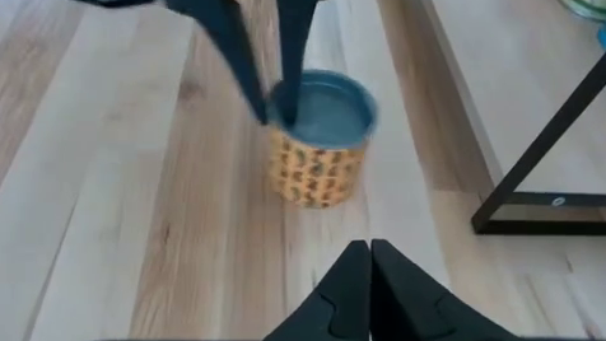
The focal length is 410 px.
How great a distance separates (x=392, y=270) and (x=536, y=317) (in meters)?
0.200

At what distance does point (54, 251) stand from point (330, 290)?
20.7cm

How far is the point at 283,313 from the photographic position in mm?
216

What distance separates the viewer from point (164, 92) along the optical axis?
31.1 centimetres

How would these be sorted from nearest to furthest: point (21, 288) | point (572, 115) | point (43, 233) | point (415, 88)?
point (572, 115) → point (21, 288) → point (43, 233) → point (415, 88)

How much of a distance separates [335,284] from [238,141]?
0.223 m

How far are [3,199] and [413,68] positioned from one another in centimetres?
31.6

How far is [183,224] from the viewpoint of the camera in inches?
9.58

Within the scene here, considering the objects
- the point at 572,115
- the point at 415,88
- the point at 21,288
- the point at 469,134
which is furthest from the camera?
the point at 415,88

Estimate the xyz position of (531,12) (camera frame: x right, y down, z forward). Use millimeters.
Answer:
(206, -143, 365)

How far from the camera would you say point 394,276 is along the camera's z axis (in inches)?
3.07

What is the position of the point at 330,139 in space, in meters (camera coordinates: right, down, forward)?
(0.015, -0.017, 0.228)

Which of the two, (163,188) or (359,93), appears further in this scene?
(163,188)

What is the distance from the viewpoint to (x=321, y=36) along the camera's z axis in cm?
38.0

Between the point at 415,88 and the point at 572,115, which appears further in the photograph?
the point at 415,88

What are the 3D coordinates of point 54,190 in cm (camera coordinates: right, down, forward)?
(-14.6, 1.2, 24.9)

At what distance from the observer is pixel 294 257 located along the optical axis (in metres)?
0.238

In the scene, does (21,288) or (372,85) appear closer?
(21,288)

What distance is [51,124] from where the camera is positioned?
0.280 meters

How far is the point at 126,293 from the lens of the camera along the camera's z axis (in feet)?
0.704

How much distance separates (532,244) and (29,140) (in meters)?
0.331

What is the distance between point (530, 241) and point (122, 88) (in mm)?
304

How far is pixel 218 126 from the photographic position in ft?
0.970
